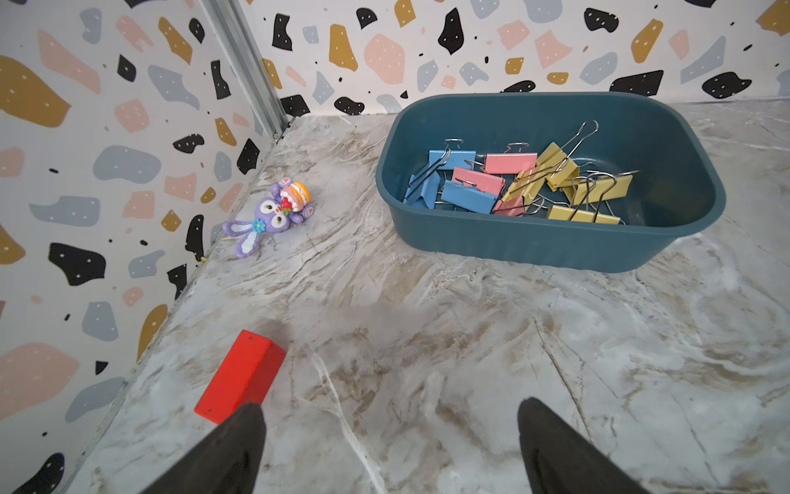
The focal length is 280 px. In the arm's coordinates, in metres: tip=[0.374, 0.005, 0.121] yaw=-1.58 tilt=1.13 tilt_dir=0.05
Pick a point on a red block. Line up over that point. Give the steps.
Red block: pixel (243, 376)
Where the gripper would land: (411, 447)
Offset right in the image ≈ -0.115 m
Offset up in the image ≈ 0.038 m
Image right, in the arm's axes = (cos(yaw), sin(yaw)) = (cos(-1.58), sin(-1.58)) = (-0.009, -1.000)
Image up, in the arm's axes = (-sin(yaw), cos(yaw)) = (1.000, -0.009)
Move = offset right * image right + offset up * image up = -0.115 * (-0.009, -1.000) + 0.038 * (1.000, -0.009) = (0.039, 0.115) m
Goal = tip + move = (0.374, 0.005) + (0.039, 0.115) = (0.413, 0.120) m
Distance to move = sqrt(0.039^2 + 0.115^2) = 0.121 m
Lined up before moving (within 0.02 m)? 0.121 >= 0.02, so no
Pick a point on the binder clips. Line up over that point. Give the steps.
Binder clips: pixel (513, 183)
Where the gripper would land: (411, 447)
Offset right in the image ≈ 0.119 m
Offset up in the image ≈ 0.219 m
Image right, in the arm's axes = (cos(yaw), sin(yaw)) = (cos(-1.58), sin(-1.58)) = (-0.009, -1.000)
Image up, in the arm's axes = (-sin(yaw), cos(yaw)) = (1.000, -0.009)
Move = offset right * image right + offset up * image up = 0.119 * (-0.009, -1.000) + 0.219 * (1.000, -0.009) = (0.218, -0.121) m
Goal = tip + move = (0.374, 0.005) + (0.218, -0.121) = (0.592, -0.116) m
Distance to move = sqrt(0.218^2 + (-0.121)^2) = 0.249 m
Lined up before moving (within 0.02 m)? 0.249 >= 0.02, so no
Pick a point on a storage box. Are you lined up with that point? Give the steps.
Storage box: pixel (551, 252)
Where the gripper would land: (411, 447)
Offset right in the image ≈ 0.120 m
Offset up in the image ≈ 0.119 m
Image right, in the arm's axes = (cos(yaw), sin(yaw)) = (cos(-1.58), sin(-1.58)) = (-0.009, -1.000)
Image up, in the arm's axes = (-sin(yaw), cos(yaw)) = (1.000, -0.009)
Move = offset right * image right + offset up * image up = 0.120 * (-0.009, -1.000) + 0.119 * (1.000, -0.009) = (0.118, -0.121) m
Goal = tip + move = (0.374, 0.005) + (0.118, -0.121) = (0.492, -0.116) m
Distance to move = sqrt(0.118^2 + (-0.121)^2) = 0.169 m
Lined up (within 0.02 m)? 0.169 >= 0.02, so no
